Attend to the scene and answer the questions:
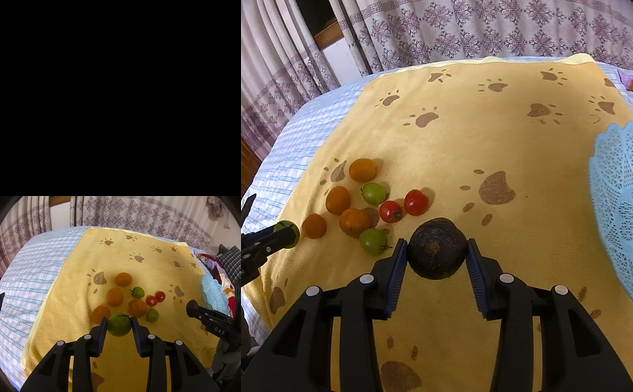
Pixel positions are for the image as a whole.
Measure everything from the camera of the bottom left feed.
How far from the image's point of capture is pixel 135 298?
229mm

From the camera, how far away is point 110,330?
0.355 ft

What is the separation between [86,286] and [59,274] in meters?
0.10

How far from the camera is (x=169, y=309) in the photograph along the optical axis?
22.4 centimetres

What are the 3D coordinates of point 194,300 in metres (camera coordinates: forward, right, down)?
(0.163, 0.174, 0.012)

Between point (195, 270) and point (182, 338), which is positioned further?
point (195, 270)

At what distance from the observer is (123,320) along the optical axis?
10.8 centimetres

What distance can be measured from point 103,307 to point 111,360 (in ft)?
0.33

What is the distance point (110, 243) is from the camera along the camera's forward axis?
354mm

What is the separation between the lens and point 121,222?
0.67 meters

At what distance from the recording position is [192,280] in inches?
11.94

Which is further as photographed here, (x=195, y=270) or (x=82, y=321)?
(x=195, y=270)

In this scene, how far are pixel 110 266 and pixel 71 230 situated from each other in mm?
431

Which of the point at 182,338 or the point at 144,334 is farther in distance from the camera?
the point at 182,338

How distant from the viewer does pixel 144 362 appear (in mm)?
141

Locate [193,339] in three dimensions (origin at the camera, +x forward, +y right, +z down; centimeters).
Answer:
(17.1, 20.1, 12.1)

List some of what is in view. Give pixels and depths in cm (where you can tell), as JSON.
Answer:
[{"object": "checked bedsheet", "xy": [38, 259]}, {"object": "large green fruit", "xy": [119, 326], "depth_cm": 10.5}, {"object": "yellow paw-print towel", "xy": [135, 268], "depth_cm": 28.5}]

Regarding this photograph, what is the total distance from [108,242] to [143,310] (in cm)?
33.1
